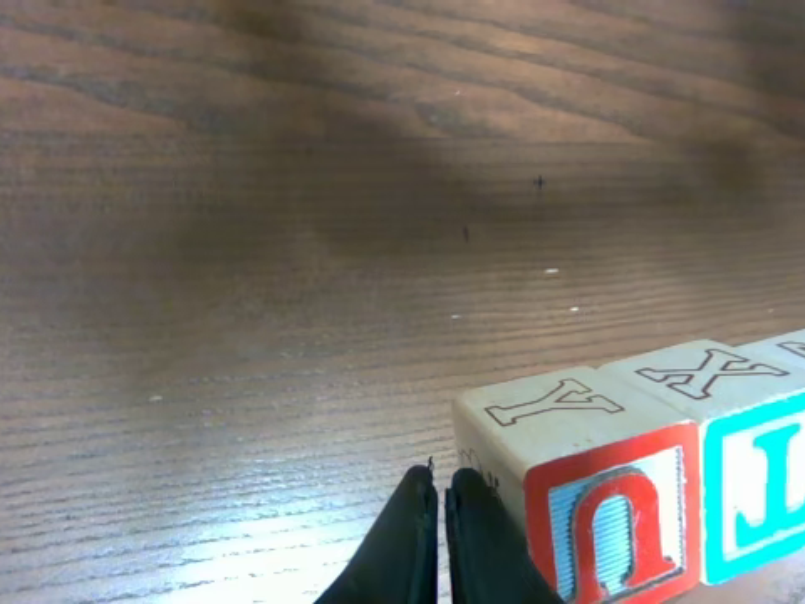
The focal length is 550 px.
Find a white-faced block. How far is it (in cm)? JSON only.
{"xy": [763, 405], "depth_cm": 8.4}
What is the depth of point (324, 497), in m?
0.179
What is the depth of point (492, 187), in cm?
20.7
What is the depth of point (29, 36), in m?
0.160
